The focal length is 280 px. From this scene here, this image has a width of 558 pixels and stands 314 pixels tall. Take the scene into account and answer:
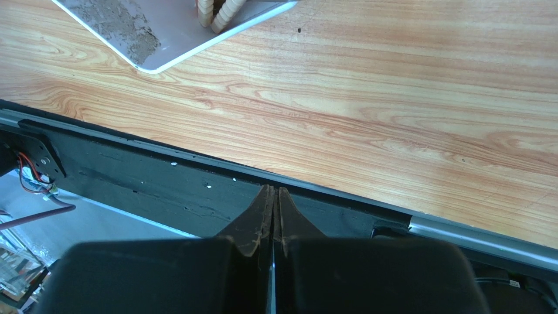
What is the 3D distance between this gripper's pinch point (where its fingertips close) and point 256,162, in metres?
0.104

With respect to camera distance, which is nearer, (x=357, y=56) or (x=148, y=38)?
(x=148, y=38)

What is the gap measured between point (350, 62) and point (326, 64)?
1.5 centimetres

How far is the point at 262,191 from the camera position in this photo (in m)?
0.129

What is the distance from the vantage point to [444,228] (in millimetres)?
221

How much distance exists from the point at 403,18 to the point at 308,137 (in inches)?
3.89

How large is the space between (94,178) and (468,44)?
42.8cm

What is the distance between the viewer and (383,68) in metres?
0.166

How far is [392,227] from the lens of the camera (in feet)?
0.765

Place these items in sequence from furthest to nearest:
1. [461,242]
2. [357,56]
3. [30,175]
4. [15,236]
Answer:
1. [15,236]
2. [30,175]
3. [461,242]
4. [357,56]

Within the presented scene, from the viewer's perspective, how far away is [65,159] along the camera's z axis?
380mm

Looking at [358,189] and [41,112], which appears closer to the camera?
[358,189]

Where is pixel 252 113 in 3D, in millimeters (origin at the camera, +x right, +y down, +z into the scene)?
(-18, -33, 221)

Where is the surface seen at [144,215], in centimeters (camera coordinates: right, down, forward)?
(-18.1, 8.2, 38.6)

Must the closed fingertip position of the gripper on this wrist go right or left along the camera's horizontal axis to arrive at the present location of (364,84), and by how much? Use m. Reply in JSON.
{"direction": "right", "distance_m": 0.056}

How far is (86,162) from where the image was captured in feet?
1.197

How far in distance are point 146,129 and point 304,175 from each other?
0.167m

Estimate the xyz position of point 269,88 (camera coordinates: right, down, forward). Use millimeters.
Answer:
(-4, -48, 203)

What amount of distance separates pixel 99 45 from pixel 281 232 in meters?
0.249

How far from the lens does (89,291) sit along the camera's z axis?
0.098 feet

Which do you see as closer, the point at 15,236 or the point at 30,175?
the point at 30,175

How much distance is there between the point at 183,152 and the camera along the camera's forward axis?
286mm

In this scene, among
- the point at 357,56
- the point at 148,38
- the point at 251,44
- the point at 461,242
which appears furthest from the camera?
the point at 461,242

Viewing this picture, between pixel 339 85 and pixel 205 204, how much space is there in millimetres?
205

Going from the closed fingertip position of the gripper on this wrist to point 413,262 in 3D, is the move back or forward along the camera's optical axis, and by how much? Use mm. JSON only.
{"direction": "back", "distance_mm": 118}

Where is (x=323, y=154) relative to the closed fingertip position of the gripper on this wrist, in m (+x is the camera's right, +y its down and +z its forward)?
(0.038, -0.019, 0.069)

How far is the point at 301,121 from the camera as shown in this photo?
208 mm
